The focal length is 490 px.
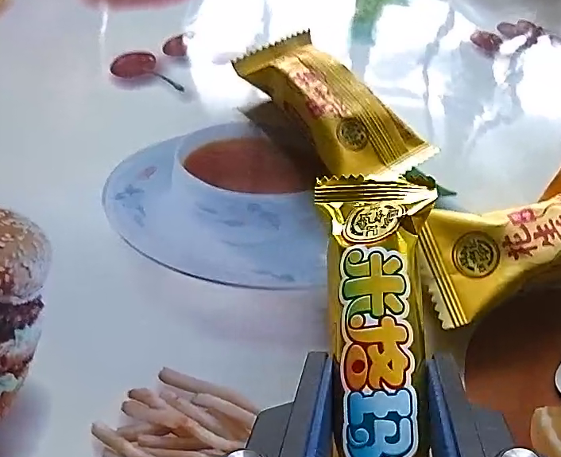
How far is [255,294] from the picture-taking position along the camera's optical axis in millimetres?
146

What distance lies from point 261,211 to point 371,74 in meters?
0.085

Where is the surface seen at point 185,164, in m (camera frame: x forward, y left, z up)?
(0.172, 0.034, 0.023)

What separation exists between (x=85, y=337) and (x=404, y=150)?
121 mm

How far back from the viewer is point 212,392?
13.1 centimetres

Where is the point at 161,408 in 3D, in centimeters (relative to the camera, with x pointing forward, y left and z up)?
(12.8, 3.5, -4.9)

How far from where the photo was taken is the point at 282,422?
0.300 feet

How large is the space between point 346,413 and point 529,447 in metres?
0.065

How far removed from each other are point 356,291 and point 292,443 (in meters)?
0.045

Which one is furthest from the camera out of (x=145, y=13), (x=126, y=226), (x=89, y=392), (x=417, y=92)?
(x=145, y=13)

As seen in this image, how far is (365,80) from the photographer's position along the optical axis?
0.199 m

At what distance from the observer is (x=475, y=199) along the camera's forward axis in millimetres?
167

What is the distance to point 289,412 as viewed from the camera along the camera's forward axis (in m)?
0.095

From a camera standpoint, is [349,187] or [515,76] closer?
[349,187]

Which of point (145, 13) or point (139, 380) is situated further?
point (145, 13)

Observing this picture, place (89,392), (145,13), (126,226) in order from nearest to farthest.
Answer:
1. (89,392)
2. (126,226)
3. (145,13)

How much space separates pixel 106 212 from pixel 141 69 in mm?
73

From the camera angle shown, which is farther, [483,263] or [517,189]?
[517,189]

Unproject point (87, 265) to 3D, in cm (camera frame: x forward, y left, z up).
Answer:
(15.0, 6.3, -1.1)

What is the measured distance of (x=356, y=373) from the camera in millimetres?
107

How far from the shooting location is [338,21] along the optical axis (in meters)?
0.222

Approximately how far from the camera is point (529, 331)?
139mm

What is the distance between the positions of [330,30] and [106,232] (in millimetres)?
138
